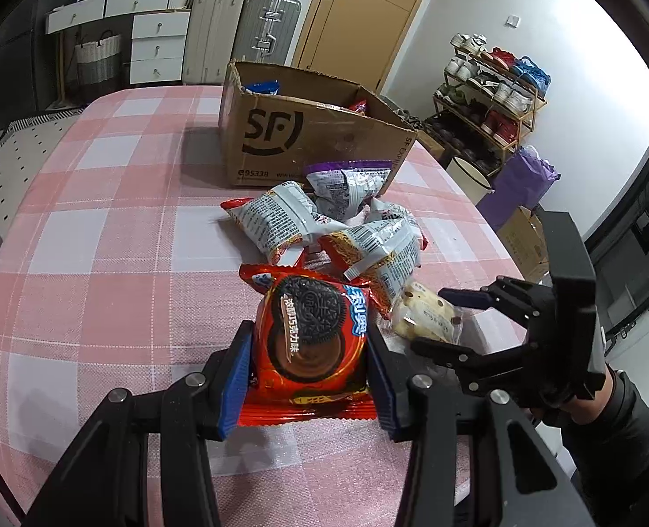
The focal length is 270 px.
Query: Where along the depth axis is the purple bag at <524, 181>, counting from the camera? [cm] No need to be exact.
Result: 151 centimetres
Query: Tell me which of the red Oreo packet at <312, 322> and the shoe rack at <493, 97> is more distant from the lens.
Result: the shoe rack
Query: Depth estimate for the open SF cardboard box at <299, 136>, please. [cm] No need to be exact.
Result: 32 centimetres
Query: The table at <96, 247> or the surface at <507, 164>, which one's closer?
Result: the table at <96, 247>
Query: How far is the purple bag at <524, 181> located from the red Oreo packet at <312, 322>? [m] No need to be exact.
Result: 2.11 metres
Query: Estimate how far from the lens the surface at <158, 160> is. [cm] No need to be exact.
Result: 34 centimetres
